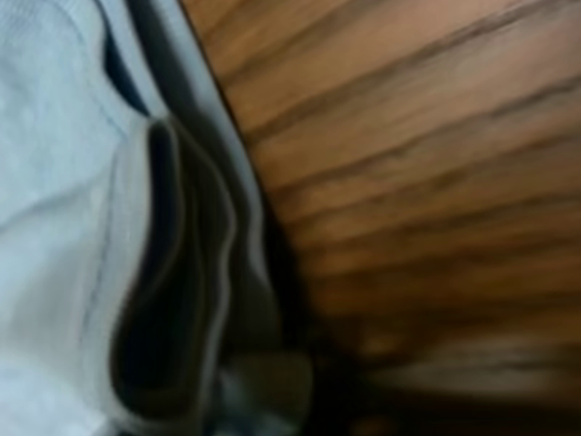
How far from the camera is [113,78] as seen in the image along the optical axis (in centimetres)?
7.9

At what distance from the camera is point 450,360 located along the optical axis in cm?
7.4

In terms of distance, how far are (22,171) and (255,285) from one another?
6.7 centimetres

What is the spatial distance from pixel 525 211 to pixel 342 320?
34 millimetres

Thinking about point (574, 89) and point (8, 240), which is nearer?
point (574, 89)

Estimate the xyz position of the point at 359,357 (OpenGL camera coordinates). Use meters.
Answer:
(0.011, -0.023, -0.083)

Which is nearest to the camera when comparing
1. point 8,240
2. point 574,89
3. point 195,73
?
point 574,89

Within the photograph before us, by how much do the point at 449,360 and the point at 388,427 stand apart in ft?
0.07

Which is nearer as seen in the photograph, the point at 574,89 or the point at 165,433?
the point at 574,89

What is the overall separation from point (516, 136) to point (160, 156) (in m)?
0.05

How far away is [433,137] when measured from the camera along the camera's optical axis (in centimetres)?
6.1

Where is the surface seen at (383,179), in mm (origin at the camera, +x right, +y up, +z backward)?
(12, 5, -67)

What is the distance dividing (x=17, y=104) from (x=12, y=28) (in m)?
0.02

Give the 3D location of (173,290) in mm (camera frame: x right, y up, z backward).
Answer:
(-19, -12, -77)

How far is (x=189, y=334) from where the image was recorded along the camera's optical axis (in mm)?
77

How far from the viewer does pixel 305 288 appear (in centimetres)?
8.3

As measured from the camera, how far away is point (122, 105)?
7.9 cm

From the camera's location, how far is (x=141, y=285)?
7.5 cm

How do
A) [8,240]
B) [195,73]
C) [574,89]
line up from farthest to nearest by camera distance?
1. [8,240]
2. [195,73]
3. [574,89]

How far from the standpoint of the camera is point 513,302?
0.213 feet

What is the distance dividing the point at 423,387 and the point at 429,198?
0.03 m

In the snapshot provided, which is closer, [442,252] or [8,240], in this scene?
[442,252]

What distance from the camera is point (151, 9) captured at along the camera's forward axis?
7.2 cm
